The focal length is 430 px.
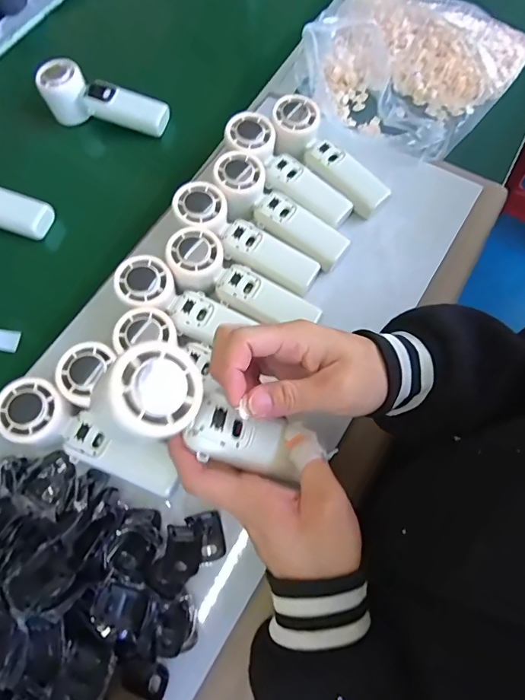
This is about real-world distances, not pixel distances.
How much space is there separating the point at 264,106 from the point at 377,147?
18.2 cm

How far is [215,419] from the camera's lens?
281mm

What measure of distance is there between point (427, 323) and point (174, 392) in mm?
179

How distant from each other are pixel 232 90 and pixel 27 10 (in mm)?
455

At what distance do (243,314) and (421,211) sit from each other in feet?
0.820

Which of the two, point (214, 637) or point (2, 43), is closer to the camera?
point (214, 637)

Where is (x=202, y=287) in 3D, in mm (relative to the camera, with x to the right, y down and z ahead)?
(-60, -63, 436)

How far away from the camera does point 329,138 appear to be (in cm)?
50.0

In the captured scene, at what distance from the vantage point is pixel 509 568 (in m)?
0.208

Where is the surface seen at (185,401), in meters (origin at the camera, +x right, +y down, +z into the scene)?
(-0.046, 0.031, 0.260)

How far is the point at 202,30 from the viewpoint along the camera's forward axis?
925mm

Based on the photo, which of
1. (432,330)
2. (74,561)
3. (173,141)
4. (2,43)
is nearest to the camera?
(432,330)

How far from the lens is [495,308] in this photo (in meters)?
1.404

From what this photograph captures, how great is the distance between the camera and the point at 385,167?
0.503 m

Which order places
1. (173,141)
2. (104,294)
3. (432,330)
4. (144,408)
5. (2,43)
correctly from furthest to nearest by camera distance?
(173,141) > (2,43) > (104,294) > (432,330) > (144,408)

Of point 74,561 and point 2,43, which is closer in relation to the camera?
point 74,561

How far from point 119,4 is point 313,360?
0.898 metres

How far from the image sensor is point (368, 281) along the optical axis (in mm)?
455

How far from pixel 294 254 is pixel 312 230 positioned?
34 millimetres

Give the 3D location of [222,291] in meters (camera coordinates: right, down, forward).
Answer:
(-0.040, -0.058, 0.428)

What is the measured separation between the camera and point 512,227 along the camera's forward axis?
125.3 centimetres

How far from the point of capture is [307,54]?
0.502 m

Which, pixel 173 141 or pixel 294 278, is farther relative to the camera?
pixel 173 141
